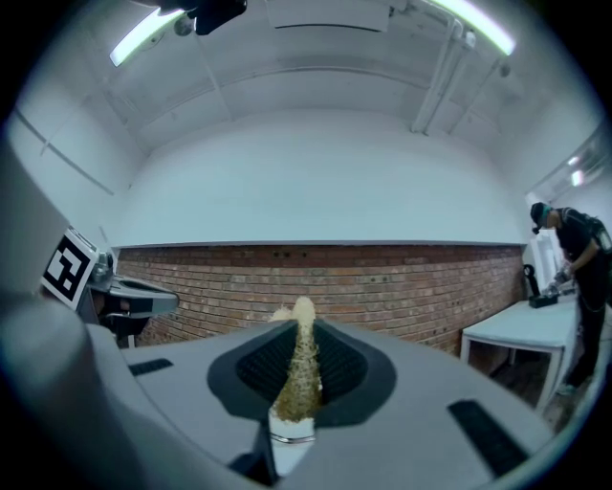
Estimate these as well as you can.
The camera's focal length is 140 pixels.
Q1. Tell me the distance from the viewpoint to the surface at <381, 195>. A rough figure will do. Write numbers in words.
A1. Ninety-one centimetres.

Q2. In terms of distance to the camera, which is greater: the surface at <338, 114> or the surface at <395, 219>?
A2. The surface at <338, 114>.

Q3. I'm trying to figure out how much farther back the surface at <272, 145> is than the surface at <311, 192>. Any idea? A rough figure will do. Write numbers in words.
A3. Sixteen centimetres.

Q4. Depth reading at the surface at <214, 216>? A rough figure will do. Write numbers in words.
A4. Ninety-one centimetres.

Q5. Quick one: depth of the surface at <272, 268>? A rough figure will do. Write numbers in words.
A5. Ninety-three centimetres.

